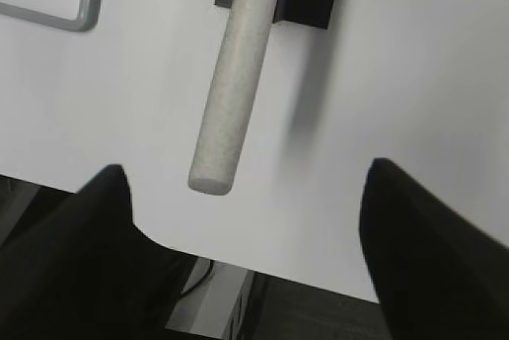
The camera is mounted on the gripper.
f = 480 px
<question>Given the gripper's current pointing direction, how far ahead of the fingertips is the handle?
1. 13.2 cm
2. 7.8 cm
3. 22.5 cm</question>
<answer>2</answer>
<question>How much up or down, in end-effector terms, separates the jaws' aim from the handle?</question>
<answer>1.2 cm up</answer>
